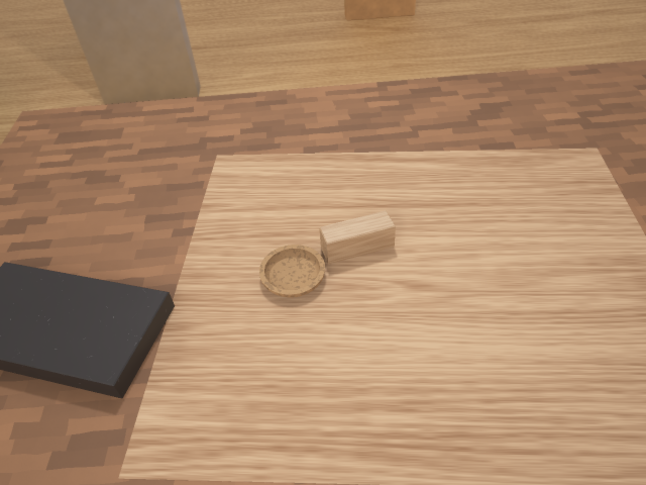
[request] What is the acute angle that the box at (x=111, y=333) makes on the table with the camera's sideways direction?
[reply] 15 degrees.
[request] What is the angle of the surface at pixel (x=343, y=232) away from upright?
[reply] 89 degrees.
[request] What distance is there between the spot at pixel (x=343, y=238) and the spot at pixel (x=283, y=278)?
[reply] 5.9 cm.
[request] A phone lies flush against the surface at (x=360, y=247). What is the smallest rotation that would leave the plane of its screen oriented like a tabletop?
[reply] 90 degrees.
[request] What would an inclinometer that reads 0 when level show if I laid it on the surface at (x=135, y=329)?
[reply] 0 degrees.
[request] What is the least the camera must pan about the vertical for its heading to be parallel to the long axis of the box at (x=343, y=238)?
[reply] 76 degrees.
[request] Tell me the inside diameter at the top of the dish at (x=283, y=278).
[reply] 4.5 cm.
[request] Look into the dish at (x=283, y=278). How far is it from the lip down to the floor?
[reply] 0.7 cm.
